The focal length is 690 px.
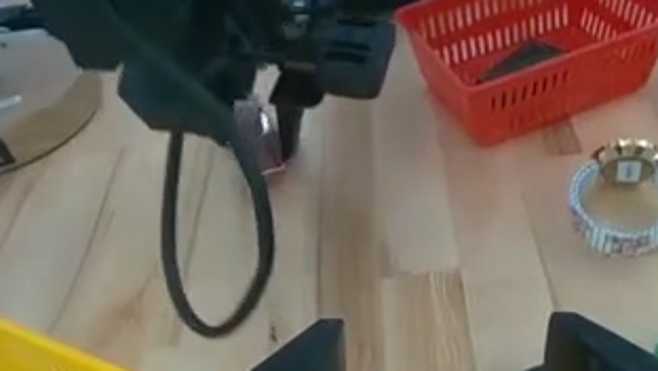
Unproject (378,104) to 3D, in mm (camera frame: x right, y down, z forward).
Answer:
(37, -58, 493)

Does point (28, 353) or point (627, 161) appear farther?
point (627, 161)

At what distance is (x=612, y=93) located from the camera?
438mm

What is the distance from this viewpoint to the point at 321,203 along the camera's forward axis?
1.408 ft

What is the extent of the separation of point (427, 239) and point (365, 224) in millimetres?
39

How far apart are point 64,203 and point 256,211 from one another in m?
0.160

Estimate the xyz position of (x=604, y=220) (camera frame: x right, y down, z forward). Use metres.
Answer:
(0.155, 0.019, 0.371)

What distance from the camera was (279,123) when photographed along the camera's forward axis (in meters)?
0.437

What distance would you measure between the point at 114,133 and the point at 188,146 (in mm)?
68

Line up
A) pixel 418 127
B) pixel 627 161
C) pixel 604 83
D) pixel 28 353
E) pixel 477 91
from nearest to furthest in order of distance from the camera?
pixel 28 353
pixel 627 161
pixel 477 91
pixel 604 83
pixel 418 127

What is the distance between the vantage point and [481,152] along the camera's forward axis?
433 millimetres

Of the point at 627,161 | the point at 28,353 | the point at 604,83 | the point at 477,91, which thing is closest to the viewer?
the point at 28,353

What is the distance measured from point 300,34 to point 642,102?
230 millimetres

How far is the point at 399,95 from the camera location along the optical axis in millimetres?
497

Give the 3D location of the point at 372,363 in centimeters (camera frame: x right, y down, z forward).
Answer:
(2.2, 8.9, 33.6)

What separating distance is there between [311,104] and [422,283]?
0.384 ft

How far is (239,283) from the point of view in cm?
39.3

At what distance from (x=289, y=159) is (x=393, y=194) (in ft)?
0.270

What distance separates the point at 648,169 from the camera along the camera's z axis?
0.367m

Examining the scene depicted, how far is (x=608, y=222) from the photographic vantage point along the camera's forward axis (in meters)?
0.370

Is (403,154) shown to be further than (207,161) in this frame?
No

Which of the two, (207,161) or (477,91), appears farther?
(207,161)

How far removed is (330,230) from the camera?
41.0 cm
